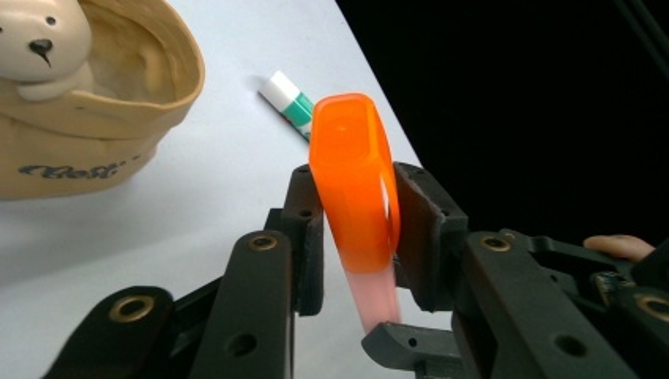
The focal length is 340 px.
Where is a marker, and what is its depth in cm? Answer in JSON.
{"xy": [349, 150], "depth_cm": 8.3}
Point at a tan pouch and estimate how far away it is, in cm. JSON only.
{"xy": [79, 138], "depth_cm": 11.7}
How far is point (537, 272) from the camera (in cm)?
6.4
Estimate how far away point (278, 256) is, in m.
0.069
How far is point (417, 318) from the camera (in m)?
0.309
